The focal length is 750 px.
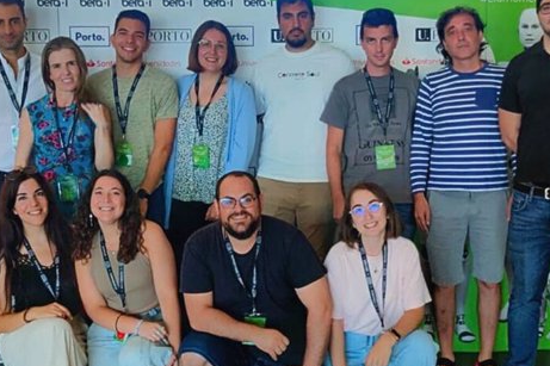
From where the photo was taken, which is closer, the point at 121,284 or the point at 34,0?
the point at 121,284

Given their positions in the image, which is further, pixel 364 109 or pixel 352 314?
pixel 364 109

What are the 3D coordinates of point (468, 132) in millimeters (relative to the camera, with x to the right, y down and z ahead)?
(857, -222, 3336)

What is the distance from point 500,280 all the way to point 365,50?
1.23 meters

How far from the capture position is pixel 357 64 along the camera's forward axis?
12.8 ft

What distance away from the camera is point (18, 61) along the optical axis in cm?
364

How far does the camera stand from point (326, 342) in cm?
282

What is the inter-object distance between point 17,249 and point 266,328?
109 cm

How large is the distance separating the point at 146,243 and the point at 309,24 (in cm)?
140

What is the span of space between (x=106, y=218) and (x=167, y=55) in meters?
1.21

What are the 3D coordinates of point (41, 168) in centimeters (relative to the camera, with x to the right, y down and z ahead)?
(-106, -6, 338)

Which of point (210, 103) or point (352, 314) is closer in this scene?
point (352, 314)

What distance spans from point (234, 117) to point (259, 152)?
0.30m

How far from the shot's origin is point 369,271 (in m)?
2.96

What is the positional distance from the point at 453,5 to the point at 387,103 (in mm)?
759

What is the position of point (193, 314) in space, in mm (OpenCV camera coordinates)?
(-312, 505, 2866)

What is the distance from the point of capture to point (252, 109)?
3602 mm

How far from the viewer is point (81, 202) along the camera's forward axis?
3.11 m

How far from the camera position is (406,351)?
2.86 metres

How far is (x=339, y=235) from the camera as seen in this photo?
3.06 metres

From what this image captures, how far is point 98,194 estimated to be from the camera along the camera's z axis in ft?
9.79
